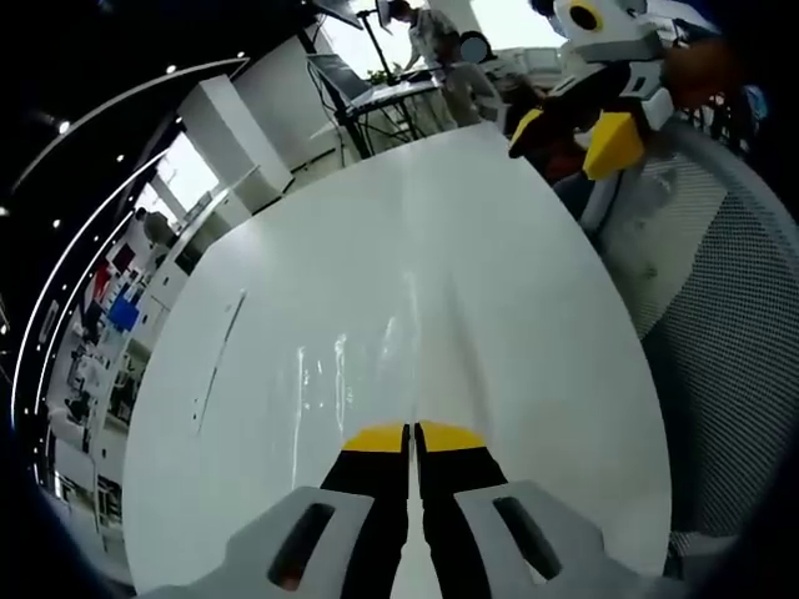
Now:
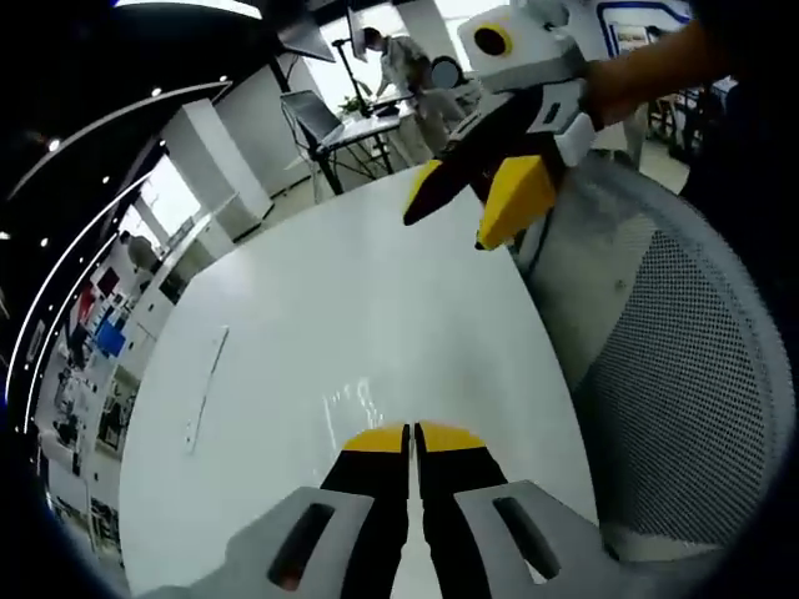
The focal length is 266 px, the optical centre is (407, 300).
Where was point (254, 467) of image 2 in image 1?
[266, 453]
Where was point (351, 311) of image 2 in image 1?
[389, 271]
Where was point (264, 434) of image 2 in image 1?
[280, 415]
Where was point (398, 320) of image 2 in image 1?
[448, 281]
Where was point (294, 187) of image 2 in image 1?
[315, 161]
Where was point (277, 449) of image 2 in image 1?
[296, 433]
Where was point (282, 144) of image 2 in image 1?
[304, 118]
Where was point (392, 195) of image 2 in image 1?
[428, 159]
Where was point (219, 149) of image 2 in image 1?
[238, 123]
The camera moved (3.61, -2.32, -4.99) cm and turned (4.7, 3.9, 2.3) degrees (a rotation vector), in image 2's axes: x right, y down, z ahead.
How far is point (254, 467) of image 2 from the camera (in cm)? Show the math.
Match in image 1: (266, 453)
Lens distortion: too large to triangulate
Estimated depth ≈ 25.8 cm
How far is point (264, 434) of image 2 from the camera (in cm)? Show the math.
Match in image 1: (280, 415)
Lens distortion: too large to triangulate
Estimated depth ≈ 28.9 cm
